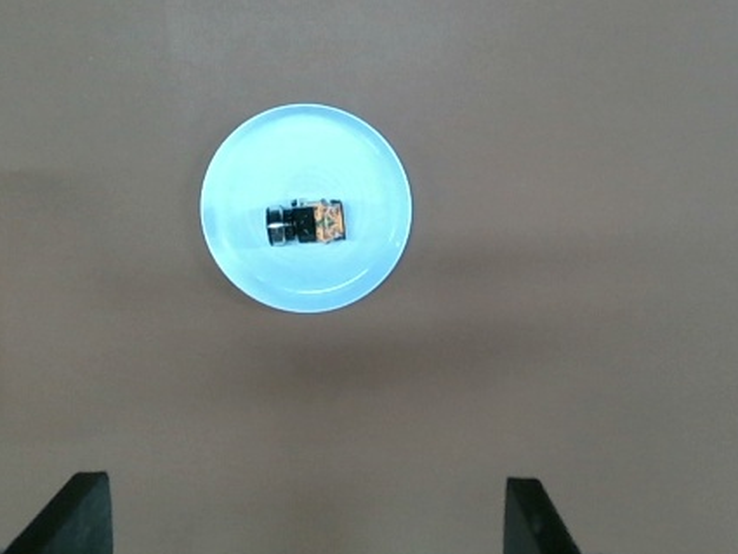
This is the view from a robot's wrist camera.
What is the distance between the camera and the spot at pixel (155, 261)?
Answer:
610 mm
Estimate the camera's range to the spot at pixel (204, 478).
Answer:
662 mm
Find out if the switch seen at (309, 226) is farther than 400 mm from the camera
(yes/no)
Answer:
Yes
